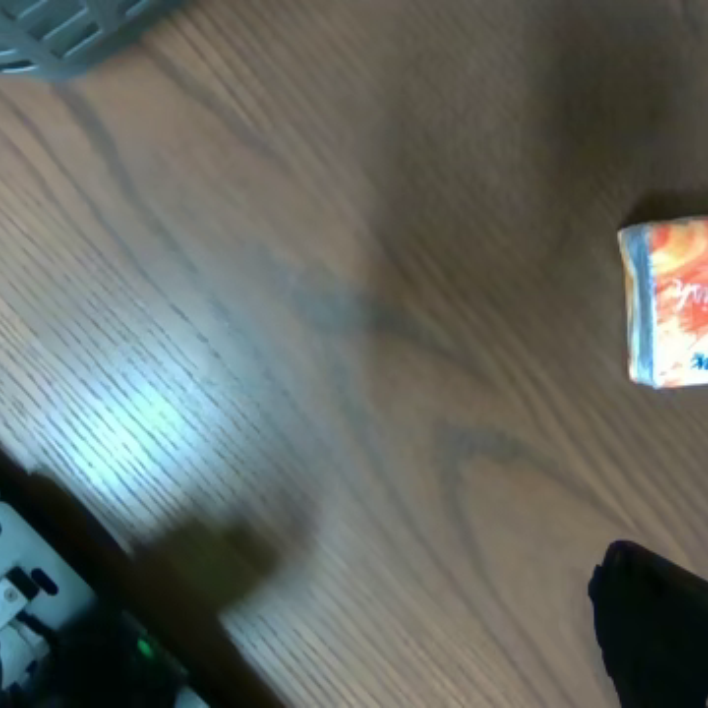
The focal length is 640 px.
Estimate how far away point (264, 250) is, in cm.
31.0
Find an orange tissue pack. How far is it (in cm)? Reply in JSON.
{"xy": [693, 256], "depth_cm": 27.1}
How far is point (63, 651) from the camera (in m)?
0.292
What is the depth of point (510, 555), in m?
0.315
